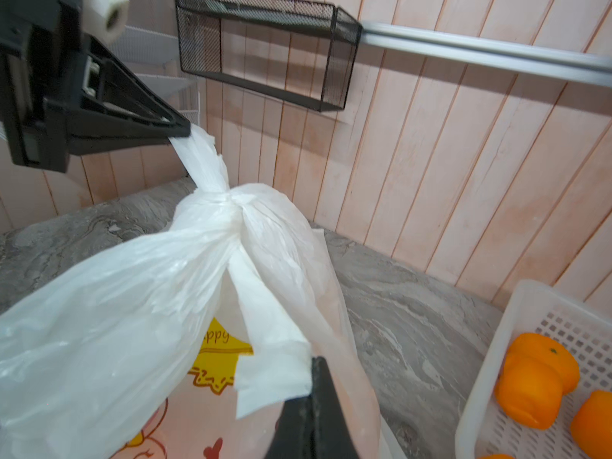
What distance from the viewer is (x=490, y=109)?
43.8cm

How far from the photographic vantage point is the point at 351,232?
0.654m

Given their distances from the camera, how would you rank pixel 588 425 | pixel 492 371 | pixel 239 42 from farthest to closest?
pixel 239 42 > pixel 588 425 > pixel 492 371

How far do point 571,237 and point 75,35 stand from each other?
0.666m

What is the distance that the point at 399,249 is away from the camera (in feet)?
1.968

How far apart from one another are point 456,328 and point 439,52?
16.73 inches

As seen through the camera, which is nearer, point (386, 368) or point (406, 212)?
point (386, 368)

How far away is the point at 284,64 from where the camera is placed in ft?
1.876

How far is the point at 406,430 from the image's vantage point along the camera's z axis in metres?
0.291

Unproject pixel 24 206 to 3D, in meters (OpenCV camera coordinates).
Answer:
(-0.544, -0.042, 0.511)

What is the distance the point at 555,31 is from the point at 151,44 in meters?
0.700

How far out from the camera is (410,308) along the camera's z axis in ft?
1.483

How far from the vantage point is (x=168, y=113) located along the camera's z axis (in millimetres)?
200

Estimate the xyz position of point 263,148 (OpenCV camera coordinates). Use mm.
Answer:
(-114, -204, 694)

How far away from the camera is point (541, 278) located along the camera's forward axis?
0.467m

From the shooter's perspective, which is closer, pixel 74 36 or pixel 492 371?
pixel 74 36

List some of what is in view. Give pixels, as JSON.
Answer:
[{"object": "knot", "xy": [235, 199]}]

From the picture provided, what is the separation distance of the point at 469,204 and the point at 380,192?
0.180 metres
